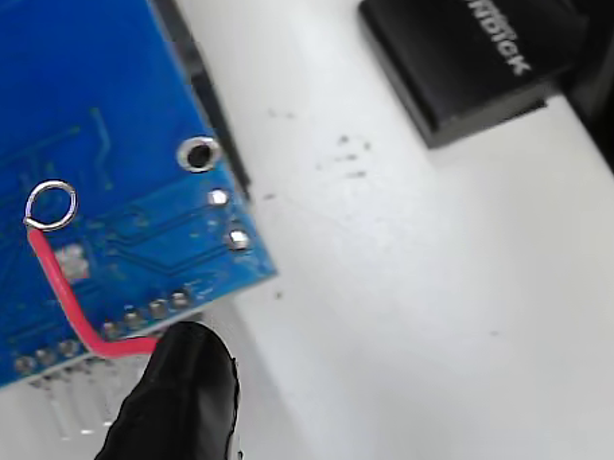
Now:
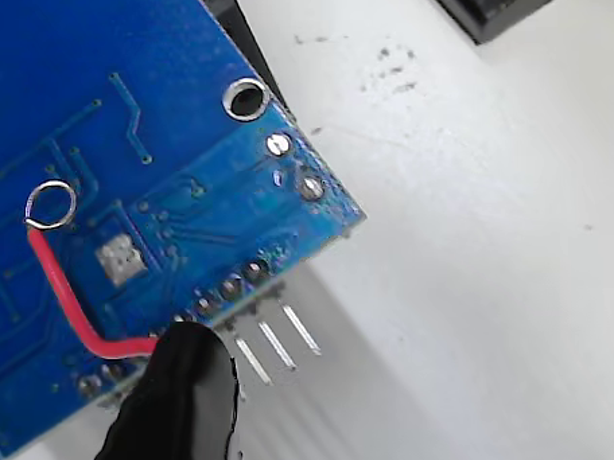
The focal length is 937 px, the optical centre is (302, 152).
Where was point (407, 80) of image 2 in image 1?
[358, 168]
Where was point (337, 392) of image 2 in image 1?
[239, 427]
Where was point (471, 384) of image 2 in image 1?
[359, 445]
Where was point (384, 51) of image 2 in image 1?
[344, 138]
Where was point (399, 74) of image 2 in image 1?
[352, 161]
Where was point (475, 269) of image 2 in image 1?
[383, 346]
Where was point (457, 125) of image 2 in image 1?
[394, 217]
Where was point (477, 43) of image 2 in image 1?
[429, 147]
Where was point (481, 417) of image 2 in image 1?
out of view
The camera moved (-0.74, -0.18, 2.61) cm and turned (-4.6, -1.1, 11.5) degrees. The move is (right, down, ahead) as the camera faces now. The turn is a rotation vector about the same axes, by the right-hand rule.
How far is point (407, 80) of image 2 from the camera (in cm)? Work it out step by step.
Same point in image 1: (358, 168)
Lens distortion: small
With the camera's turn undone = (358, 168) rotated by (4.6, 1.1, -11.5) degrees = (371, 80)
Shift in x = 371 − 407 = -36 px
Pixels from centre = 371 − 302 = 69 px
Depth = (focal length × move right − pixels from centre × move ahead) ÷ shift = (937 × (-0.74) − 69 × 2.61) ÷ (-36) = (-693.38 − 180.09) ÷ (-36) = -873.47 ÷ (-36) = 24.3 cm
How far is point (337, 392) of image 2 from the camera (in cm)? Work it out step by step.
Same point in image 1: (239, 427)
Lens distortion: too large to triangulate
Depth by eye ≈ 21.2 cm
